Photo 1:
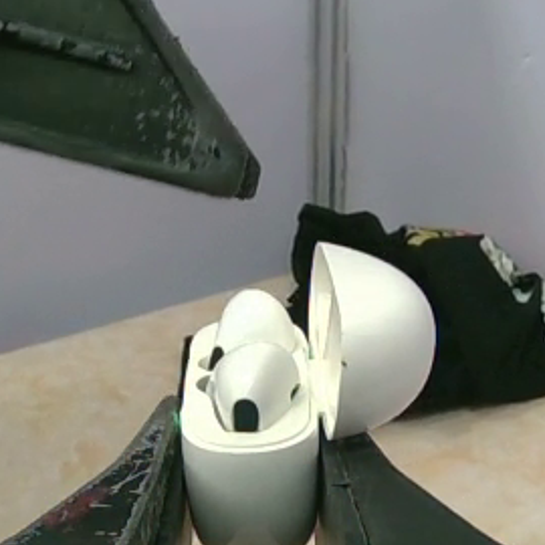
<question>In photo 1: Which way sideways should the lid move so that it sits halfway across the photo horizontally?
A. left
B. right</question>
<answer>A</answer>
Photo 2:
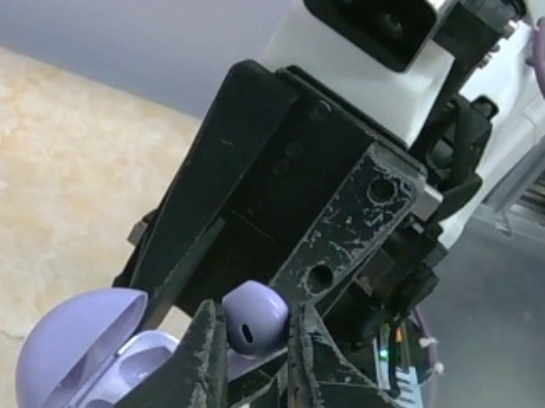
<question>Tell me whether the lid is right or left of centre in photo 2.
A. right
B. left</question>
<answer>B</answer>
